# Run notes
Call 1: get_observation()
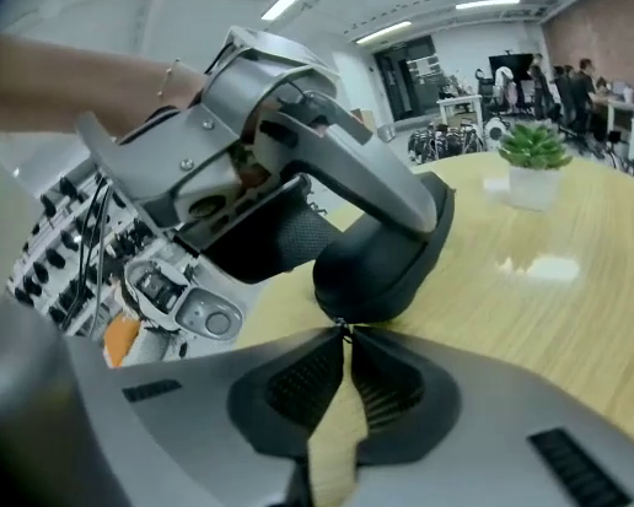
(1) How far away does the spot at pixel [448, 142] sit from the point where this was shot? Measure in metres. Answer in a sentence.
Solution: The z-distance from the camera to the spot at pixel [448, 142] is 1.39 meters.
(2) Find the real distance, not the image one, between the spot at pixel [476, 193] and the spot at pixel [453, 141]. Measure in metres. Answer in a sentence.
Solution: Going straight from the spot at pixel [476, 193] to the spot at pixel [453, 141] covers 1.97 meters.
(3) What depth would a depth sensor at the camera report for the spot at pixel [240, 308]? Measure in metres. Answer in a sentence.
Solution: As far as I can tell, the spot at pixel [240, 308] is 1.39 meters from the camera.
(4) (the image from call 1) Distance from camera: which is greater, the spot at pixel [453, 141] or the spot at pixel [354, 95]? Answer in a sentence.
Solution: Ranking the spot at pixel [453, 141] and the spot at pixel [354, 95] by depth, the farther comes out as the spot at pixel [354, 95].
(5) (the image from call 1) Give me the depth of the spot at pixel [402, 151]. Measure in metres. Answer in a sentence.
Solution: The range from the camera to the spot at pixel [402, 151] is 2.70 meters.
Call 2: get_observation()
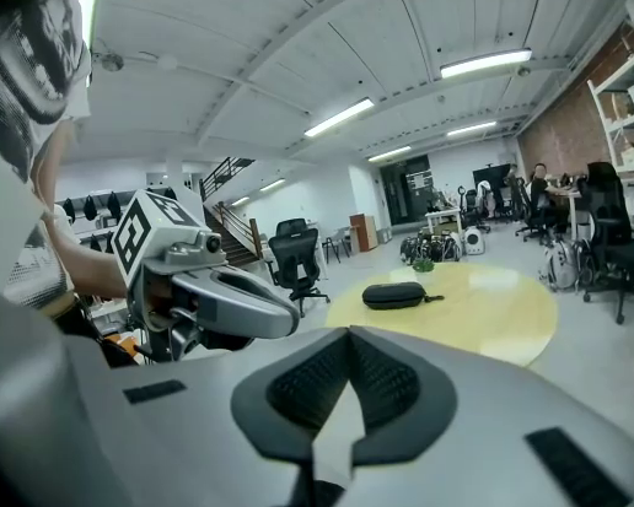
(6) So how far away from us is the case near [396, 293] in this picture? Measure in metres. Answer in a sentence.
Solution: Measured from the camera, the case near [396, 293] is 0.43 meters away.
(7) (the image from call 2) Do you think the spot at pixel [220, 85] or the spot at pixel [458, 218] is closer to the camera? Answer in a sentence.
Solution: Looking at the spot at pixel [220, 85] and the spot at pixel [458, 218], what sits nearer the lens is the spot at pixel [220, 85].
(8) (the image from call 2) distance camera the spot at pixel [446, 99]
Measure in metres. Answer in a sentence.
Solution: The camera is separated from the spot at pixel [446, 99] by 2.20 meters.
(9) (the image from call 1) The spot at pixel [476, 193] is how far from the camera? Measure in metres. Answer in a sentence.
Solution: The distance from the camera to the spot at pixel [476, 193] is 0.17 meters.
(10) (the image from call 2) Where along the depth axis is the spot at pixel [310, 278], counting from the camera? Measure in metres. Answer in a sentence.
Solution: The camera sees the spot at pixel [310, 278] at a depth of 2.04 meters.
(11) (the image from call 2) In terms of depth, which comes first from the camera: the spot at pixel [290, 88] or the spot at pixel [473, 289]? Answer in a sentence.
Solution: Between the spot at pixel [290, 88] and the spot at pixel [473, 289], the one that comes first in depth is the spot at pixel [473, 289].
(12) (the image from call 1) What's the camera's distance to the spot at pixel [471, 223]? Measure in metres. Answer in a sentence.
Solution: From the lens, the spot at pixel [471, 223] is about 0.15 meters away.
